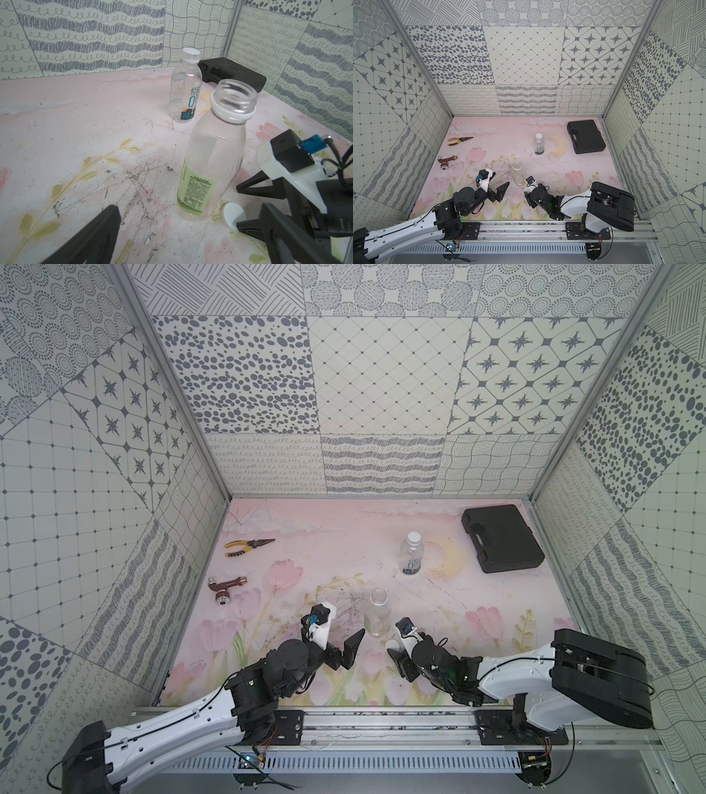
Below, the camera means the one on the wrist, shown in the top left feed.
### Measure the width of the taller bottle at pixel <211, 159> from the image. Measure in m. Reply in plain English.
The taller bottle at pixel <211, 159> is approximately 0.058 m in width.

### The white cap at pixel <190, 53> to the taller bottle at pixel <211, 159>, how far? Measure in m. Reply in plain English.
The actual distance between the white cap at pixel <190, 53> and the taller bottle at pixel <211, 159> is close to 0.240 m.

